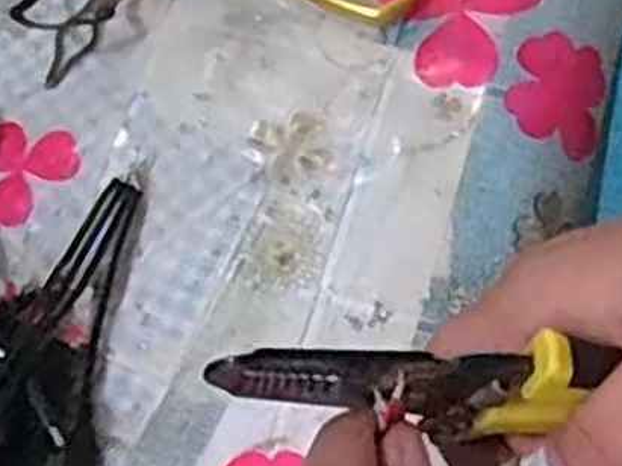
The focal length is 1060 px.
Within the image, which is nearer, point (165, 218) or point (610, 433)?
point (610, 433)

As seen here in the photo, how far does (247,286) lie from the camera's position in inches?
15.01

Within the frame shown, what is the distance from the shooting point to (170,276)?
1.268 feet

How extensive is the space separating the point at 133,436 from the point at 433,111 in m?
0.159

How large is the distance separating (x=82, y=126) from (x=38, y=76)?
29 mm

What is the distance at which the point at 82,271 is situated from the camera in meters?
0.390

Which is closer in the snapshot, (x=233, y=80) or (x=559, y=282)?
(x=559, y=282)

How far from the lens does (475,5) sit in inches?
16.20

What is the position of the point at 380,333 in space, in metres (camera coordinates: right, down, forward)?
(0.024, 0.035, 0.368)

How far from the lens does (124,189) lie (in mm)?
396

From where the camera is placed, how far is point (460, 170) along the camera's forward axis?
385mm

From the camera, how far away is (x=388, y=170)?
391 millimetres

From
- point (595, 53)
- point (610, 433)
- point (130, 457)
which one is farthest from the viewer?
point (595, 53)

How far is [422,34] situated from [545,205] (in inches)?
3.32

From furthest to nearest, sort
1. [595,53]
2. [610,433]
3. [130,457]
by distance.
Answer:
[595,53] > [130,457] > [610,433]

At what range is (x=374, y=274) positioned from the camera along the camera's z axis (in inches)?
14.81

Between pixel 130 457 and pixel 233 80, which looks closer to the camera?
pixel 130 457

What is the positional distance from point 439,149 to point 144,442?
0.147 meters

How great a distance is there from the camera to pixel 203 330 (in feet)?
1.237

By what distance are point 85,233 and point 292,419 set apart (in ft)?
0.331

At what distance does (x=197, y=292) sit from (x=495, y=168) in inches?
4.58

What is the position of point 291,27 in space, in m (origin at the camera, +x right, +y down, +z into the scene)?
(-0.008, -0.081, 0.419)

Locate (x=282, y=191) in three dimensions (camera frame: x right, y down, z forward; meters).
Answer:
(-0.010, -0.015, 0.393)
